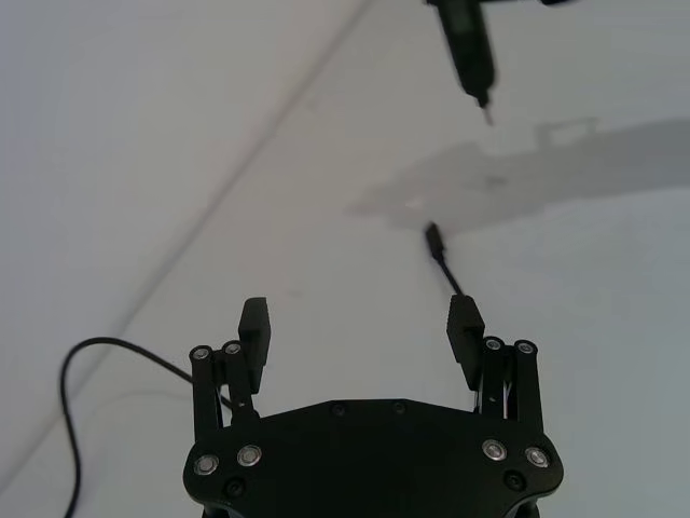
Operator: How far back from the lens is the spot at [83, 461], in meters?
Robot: 0.311 meters
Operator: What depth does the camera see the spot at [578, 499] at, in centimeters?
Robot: 19.3 centimeters
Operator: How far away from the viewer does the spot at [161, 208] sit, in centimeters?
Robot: 43.9 centimeters
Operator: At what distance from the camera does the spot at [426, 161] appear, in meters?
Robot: 0.381 meters
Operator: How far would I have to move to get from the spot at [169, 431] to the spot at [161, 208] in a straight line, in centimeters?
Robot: 23.4 centimeters
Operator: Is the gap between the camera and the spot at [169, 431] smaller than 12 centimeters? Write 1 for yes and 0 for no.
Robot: 0
